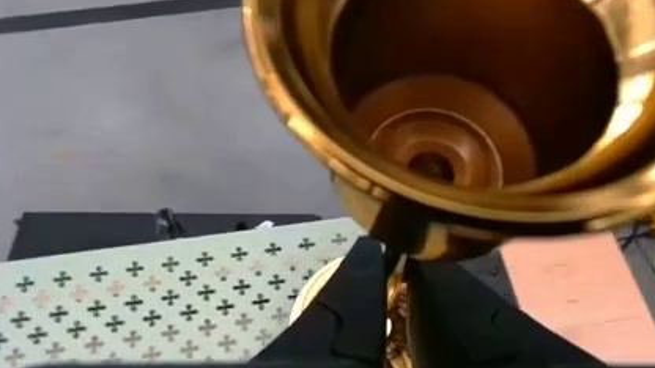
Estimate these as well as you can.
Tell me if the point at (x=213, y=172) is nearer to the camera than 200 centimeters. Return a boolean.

True

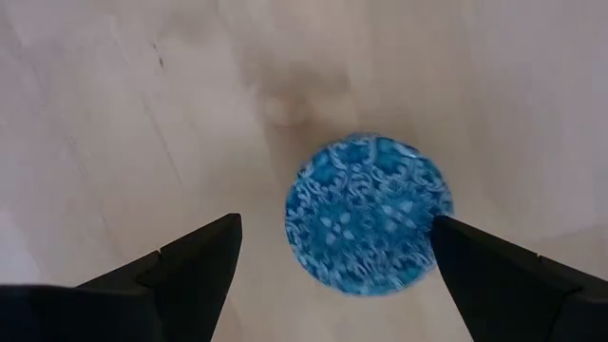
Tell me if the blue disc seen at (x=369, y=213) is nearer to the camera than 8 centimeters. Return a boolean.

False

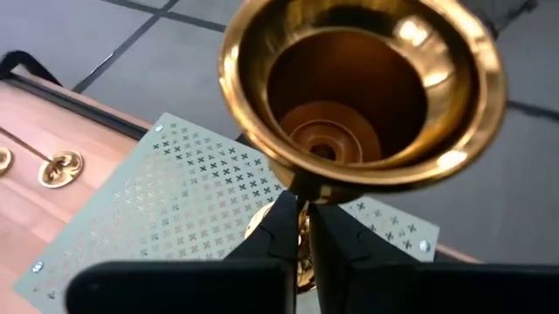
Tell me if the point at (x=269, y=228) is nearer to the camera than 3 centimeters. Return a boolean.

False

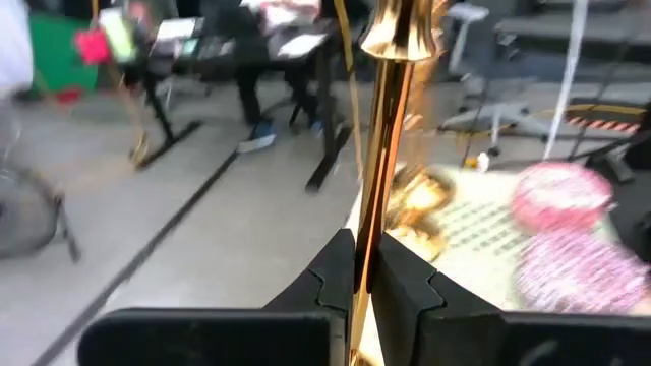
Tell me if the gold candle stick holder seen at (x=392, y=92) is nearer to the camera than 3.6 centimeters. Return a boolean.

False

